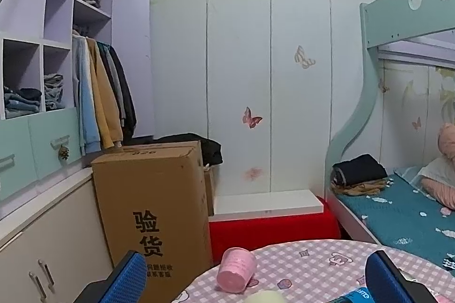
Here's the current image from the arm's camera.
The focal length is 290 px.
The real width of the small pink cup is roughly 2.4 in.
